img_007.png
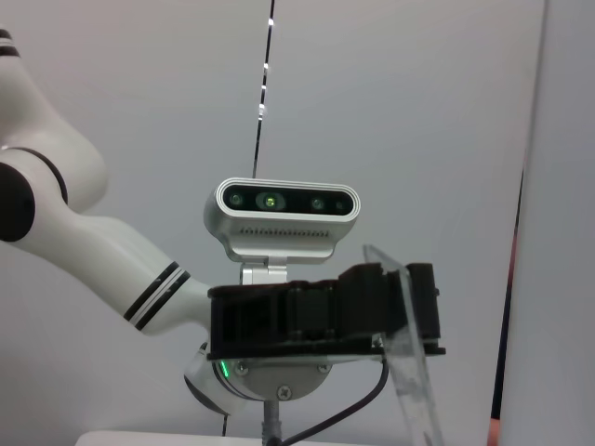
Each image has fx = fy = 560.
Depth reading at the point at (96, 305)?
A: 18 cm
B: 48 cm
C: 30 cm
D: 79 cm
D: 79 cm
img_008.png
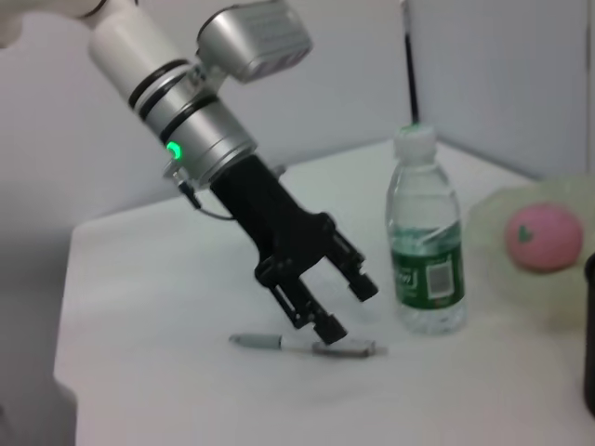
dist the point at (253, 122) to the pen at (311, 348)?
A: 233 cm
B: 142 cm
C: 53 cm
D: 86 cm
C: 53 cm
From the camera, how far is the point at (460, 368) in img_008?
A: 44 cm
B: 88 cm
A: 44 cm
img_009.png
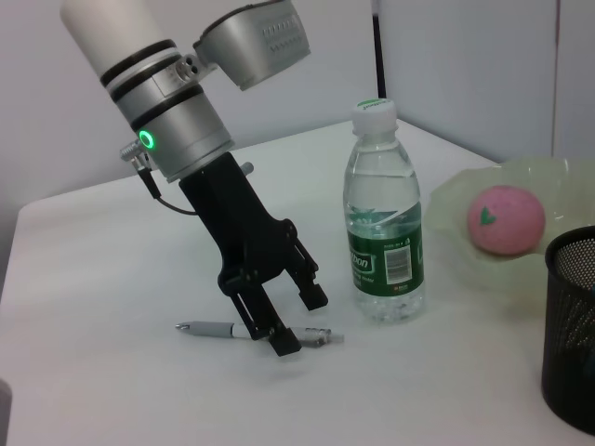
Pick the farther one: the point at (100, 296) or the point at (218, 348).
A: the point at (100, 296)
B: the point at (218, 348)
A: the point at (100, 296)
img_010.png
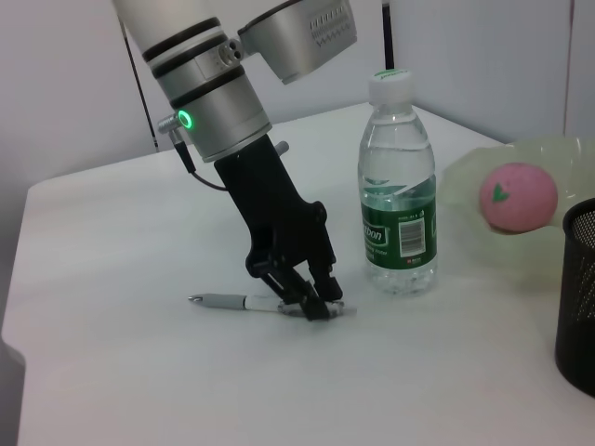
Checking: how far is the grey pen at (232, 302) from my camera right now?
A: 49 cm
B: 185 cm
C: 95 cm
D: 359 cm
A: 49 cm
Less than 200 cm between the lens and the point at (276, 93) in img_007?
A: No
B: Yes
B: Yes
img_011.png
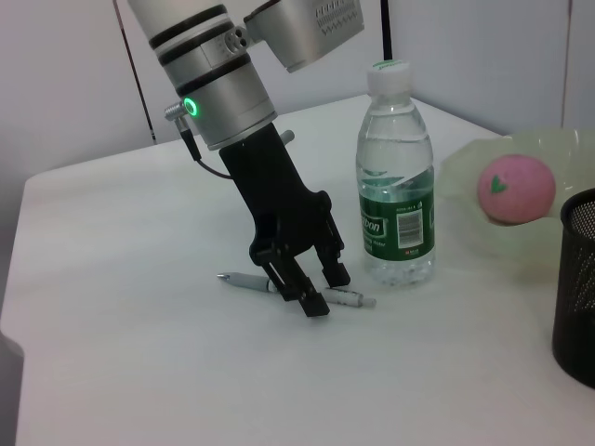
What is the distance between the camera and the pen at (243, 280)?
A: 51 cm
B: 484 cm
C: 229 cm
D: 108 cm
A: 51 cm
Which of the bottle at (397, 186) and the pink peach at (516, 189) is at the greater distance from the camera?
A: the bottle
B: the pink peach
B: the pink peach
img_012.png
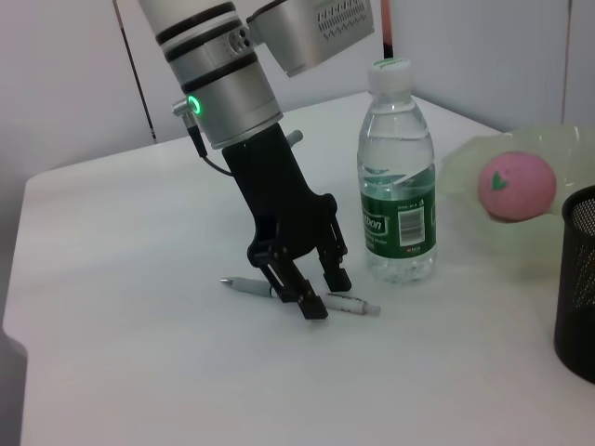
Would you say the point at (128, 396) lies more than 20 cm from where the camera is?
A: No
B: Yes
B: Yes
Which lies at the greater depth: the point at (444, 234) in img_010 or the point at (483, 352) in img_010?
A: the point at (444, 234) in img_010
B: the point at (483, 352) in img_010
A: the point at (444, 234) in img_010
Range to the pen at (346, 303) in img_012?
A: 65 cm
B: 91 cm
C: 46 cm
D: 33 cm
C: 46 cm
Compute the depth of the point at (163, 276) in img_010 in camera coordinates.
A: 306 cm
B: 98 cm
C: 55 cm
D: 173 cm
C: 55 cm
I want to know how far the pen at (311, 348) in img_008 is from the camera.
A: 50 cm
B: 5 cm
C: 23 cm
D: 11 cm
A: 50 cm
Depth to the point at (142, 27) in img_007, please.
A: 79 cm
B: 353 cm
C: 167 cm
A: 79 cm
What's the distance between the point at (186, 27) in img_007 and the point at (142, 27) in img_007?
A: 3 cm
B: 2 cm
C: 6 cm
C: 6 cm
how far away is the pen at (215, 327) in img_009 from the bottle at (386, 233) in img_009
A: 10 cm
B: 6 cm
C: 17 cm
C: 17 cm
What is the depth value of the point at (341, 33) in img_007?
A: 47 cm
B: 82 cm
B: 82 cm
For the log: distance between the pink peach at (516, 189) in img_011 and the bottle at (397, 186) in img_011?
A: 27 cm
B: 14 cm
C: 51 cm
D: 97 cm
B: 14 cm
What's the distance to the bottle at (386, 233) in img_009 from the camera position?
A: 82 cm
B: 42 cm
B: 42 cm
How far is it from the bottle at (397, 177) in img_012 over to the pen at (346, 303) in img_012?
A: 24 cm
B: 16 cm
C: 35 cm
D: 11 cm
D: 11 cm
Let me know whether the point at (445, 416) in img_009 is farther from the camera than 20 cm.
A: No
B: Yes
B: Yes
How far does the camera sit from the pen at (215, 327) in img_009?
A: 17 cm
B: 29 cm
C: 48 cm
C: 48 cm
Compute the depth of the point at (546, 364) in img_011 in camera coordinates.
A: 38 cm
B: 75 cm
A: 38 cm
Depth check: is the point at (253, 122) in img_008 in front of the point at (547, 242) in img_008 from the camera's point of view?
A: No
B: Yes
A: No
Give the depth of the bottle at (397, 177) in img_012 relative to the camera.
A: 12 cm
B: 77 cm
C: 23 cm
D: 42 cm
D: 42 cm
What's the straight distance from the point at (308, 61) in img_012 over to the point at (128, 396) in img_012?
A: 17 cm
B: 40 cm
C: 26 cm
C: 26 cm
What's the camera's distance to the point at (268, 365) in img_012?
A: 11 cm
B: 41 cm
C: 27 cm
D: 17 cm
B: 41 cm
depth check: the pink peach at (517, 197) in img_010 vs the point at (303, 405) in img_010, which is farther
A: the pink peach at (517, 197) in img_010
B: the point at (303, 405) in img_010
A: the pink peach at (517, 197) in img_010
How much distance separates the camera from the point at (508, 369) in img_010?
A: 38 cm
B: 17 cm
A: 38 cm
